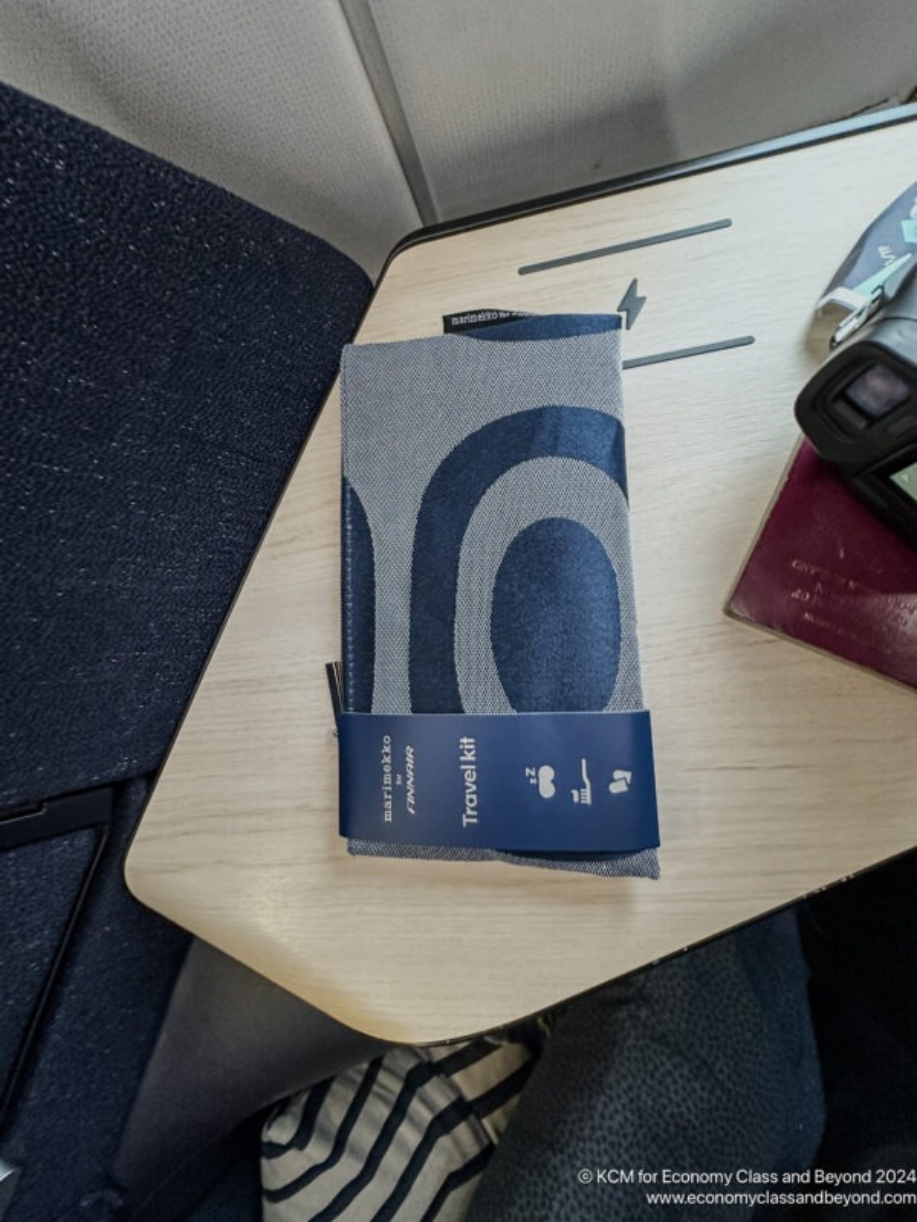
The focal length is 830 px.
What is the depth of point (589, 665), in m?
0.32
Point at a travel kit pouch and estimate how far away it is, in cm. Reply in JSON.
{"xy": [494, 604], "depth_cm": 33.3}
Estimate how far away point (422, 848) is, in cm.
32.4
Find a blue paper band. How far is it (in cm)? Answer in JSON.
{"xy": [500, 779], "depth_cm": 31.3}
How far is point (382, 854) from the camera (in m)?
0.33
